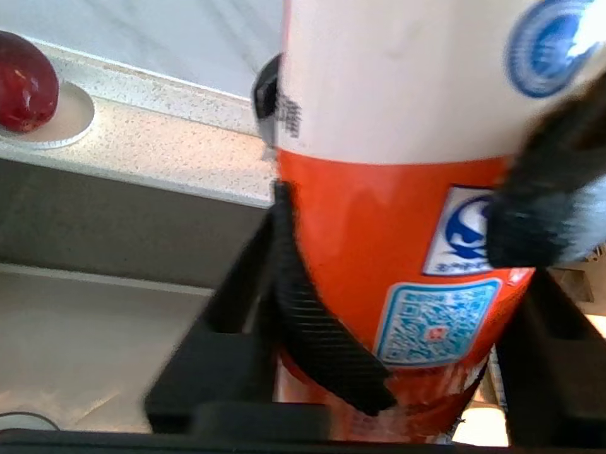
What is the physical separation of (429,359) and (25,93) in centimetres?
43.6

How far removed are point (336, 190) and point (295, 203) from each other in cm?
1.1

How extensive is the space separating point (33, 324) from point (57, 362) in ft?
0.19

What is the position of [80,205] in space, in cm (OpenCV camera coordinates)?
(-23.6, -2.3, 46.0)

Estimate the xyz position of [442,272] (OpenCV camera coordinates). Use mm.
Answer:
(24, 8, 67)

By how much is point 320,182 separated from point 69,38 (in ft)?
1.50

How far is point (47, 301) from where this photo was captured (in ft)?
1.79

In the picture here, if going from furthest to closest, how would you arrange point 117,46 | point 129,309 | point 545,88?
point 129,309
point 117,46
point 545,88

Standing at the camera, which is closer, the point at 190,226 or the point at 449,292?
the point at 449,292

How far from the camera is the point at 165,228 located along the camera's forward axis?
0.49 meters

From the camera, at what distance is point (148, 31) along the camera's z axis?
417mm

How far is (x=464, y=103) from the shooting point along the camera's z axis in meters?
0.05

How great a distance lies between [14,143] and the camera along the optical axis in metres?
0.41

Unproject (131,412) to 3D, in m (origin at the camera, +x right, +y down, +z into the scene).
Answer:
(-0.205, 0.223, 0.509)

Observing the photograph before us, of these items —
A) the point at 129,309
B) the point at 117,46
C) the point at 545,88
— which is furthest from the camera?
the point at 129,309

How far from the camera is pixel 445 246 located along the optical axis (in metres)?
0.07

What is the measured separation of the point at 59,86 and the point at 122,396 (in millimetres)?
356

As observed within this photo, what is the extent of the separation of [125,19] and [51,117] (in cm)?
12.0

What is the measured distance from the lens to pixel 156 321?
0.58 metres

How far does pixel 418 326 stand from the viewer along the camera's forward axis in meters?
0.07

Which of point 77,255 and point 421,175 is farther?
point 77,255

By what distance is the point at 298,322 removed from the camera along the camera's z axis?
83 mm
